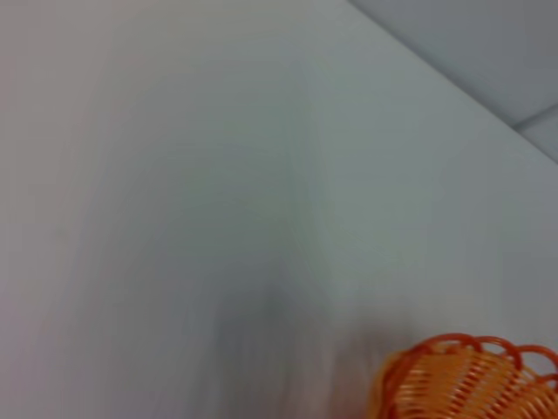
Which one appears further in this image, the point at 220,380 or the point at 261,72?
the point at 261,72

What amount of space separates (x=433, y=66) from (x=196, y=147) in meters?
0.27

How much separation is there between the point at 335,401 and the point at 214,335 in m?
0.06

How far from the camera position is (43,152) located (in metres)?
0.17

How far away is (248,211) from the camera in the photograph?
22.4 cm

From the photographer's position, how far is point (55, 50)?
0.19m

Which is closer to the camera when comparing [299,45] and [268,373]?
[268,373]

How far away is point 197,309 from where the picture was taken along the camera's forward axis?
19.0cm

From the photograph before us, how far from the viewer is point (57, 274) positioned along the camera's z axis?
0.531 ft

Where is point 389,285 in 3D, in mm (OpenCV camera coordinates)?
(59, 37, 272)

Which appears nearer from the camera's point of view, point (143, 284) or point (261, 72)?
point (143, 284)

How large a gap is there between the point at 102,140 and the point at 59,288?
0.186ft

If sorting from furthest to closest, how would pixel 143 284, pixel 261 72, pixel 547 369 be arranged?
1. pixel 547 369
2. pixel 261 72
3. pixel 143 284

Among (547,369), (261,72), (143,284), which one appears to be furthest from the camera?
(547,369)

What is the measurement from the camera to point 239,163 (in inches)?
9.14

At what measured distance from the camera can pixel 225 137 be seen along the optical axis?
0.23 meters

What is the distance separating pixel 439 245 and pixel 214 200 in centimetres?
16.6

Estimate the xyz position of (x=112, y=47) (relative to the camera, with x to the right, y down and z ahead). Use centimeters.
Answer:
(-6.3, -6.5, 21.0)

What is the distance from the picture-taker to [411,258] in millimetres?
295

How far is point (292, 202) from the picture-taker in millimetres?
246

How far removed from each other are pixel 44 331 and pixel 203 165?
0.300ft

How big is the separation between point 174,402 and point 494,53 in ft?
1.17

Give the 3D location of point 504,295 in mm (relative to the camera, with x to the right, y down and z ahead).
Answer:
(153, 55, 355)
